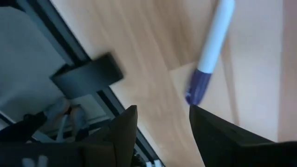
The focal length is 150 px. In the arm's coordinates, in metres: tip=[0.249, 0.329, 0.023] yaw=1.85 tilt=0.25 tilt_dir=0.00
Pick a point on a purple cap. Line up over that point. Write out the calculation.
Purple cap: at (199, 86)
Going straight down, the gripper lands at: (163, 86)
Gap right in the picture ≈ 0.029 m
Gap up in the picture ≈ 0.007 m
Picture right, in the arm's axes = (cos(yaw), sin(yaw)) = (cos(1.85), sin(1.85)) = (-0.276, 0.961)
Picture up, in the arm's axes = (-sin(yaw), cos(yaw)) = (-0.961, -0.276)
Move = gap right * picture right + gap up * picture up = 0.029 * (-0.276, 0.961) + 0.007 * (-0.961, -0.276) = (-0.015, 0.026) m
Goal = tip + move = (0.249, 0.329) + (-0.015, 0.026) = (0.234, 0.355) m
Distance to move = sqrt((-0.015)^2 + 0.026^2) = 0.030 m
Lined up before moving (within 0.02 m)? 0.030 >= 0.02, so no
